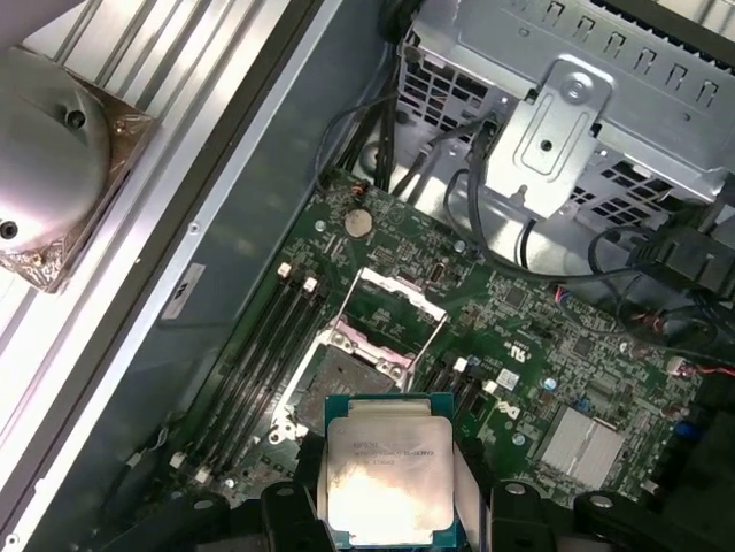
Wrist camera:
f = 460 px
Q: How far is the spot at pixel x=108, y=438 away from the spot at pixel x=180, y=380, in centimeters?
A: My estimate is 6.2 cm.
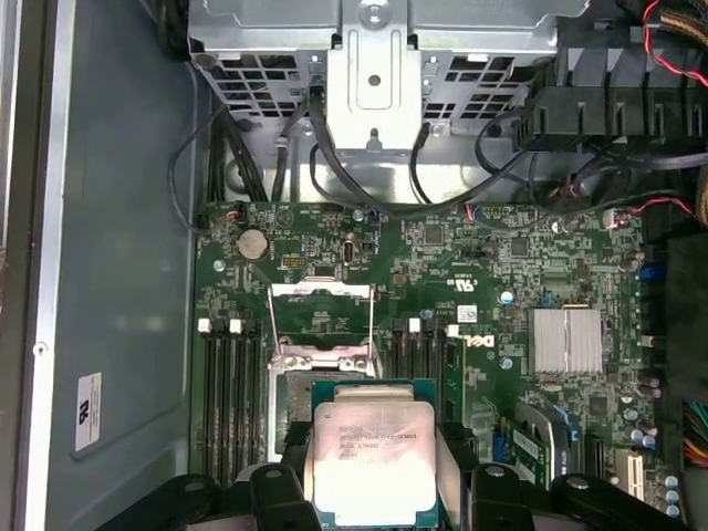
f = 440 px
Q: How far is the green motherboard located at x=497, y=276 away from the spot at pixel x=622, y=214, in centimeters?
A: My estimate is 9.6 cm.
